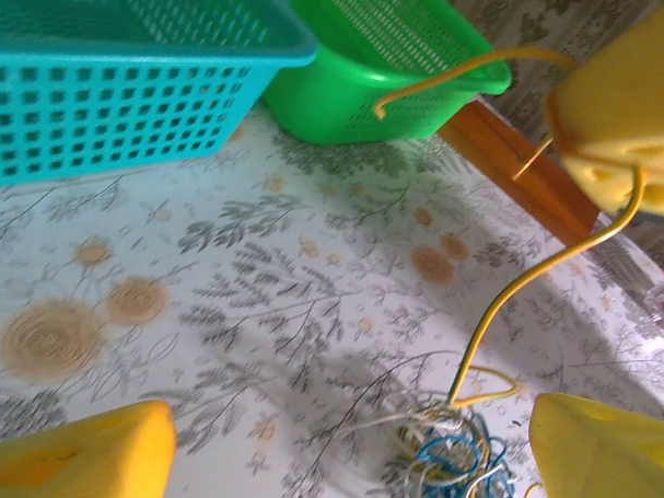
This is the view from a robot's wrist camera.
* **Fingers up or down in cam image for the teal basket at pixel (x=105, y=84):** up
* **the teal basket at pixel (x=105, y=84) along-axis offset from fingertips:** 147mm
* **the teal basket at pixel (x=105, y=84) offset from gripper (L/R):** left 115mm
